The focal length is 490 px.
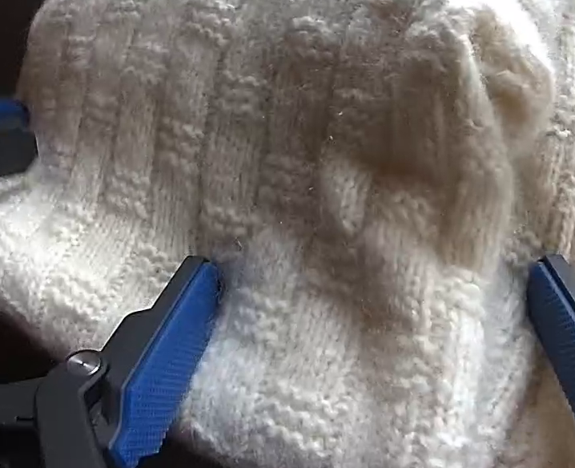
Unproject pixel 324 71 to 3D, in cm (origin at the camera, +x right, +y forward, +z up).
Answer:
(0.9, 11.6, 4.0)

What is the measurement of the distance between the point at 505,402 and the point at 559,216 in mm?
46

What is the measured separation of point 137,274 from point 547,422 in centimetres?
11.2

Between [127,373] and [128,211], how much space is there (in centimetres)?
7.1

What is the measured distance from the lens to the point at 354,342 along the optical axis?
10.5 cm

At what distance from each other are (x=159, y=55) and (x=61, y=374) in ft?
0.331

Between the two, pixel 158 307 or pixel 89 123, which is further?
pixel 89 123

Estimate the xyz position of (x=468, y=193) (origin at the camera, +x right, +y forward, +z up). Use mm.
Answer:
(38, 98, 8)

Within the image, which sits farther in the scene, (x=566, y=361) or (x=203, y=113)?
(x=203, y=113)

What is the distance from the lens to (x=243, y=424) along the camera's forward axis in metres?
0.108

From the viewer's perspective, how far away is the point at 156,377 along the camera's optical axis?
0.092m

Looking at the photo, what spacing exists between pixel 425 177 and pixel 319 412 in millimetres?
56

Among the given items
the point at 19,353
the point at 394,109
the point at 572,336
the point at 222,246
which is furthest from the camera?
the point at 19,353

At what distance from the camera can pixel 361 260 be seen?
106 mm

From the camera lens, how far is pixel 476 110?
0.095 meters

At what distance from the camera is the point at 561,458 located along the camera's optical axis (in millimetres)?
92

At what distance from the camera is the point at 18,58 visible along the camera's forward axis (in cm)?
31.2

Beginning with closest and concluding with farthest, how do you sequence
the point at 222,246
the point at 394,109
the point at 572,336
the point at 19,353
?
1. the point at 572,336
2. the point at 394,109
3. the point at 222,246
4. the point at 19,353

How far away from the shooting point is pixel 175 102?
13.9 cm

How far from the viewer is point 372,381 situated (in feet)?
0.324

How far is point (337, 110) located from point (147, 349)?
0.227 feet

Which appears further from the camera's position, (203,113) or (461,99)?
(203,113)

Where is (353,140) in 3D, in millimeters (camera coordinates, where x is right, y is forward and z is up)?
(15, 111, 21)
